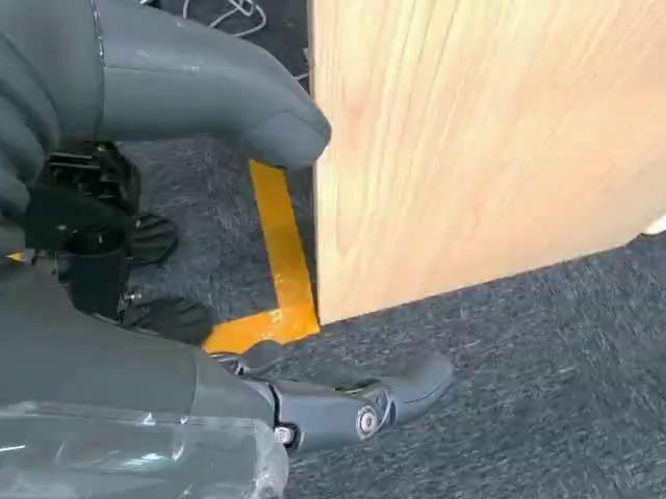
[request] what depth is the point at <381, 311> at
(in centimeters)
[reply] 80.6 cm
[request] How far is the point at <386, 32> from me, looking through this camera? (in centimeters)
[reply] 28.0 cm
[request] Work out how far the point at <472, 321> is from the camera's viewpoint. (in centimeters)
[reply] 80.5 cm
